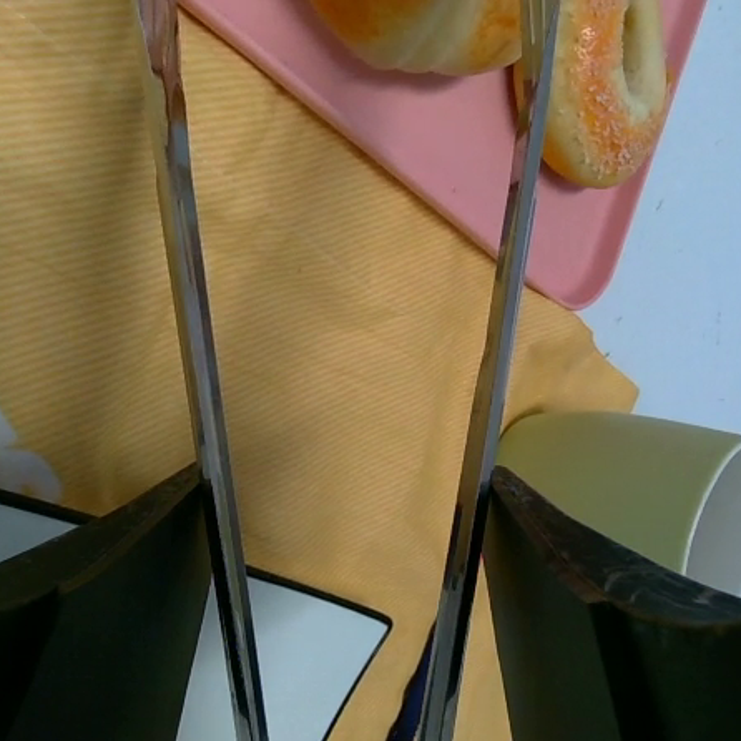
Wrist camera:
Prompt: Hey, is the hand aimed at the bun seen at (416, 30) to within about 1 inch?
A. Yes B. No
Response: B

